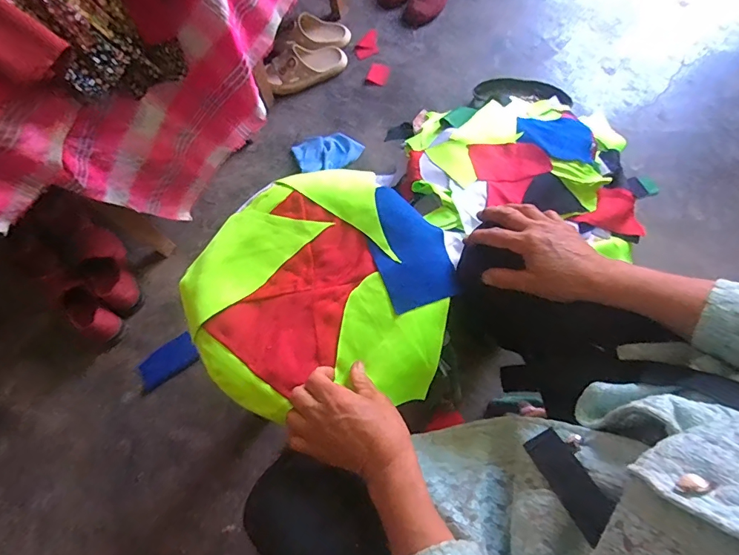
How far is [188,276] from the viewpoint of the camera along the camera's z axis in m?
0.525

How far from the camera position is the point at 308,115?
3.679ft

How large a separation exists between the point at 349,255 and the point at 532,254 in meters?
0.199

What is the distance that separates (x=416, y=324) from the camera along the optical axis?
1.603 feet

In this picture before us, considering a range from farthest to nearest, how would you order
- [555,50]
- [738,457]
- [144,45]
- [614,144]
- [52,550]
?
[555,50] > [614,144] > [52,550] > [144,45] > [738,457]

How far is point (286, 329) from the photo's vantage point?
0.492 metres

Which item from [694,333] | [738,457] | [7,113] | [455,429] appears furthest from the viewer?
[7,113]

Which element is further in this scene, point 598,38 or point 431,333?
point 598,38

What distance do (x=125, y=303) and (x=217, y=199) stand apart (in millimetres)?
308

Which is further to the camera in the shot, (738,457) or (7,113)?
(7,113)

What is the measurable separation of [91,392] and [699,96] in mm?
1523

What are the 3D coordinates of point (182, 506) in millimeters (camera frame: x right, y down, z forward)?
(-338, 414, 807)

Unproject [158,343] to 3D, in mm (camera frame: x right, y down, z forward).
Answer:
(-441, 139, 932)

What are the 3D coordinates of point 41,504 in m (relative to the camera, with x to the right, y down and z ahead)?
(-0.596, 0.412, 0.811)

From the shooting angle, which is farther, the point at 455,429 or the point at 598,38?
the point at 598,38

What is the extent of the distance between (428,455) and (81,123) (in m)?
0.700

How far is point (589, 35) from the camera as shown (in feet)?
3.840

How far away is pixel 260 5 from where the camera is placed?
794 mm

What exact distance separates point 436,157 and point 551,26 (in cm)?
63.3

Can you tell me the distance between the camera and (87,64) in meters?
0.625

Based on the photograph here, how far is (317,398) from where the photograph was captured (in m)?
0.425

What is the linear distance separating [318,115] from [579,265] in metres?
0.864

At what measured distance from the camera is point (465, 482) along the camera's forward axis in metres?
0.449
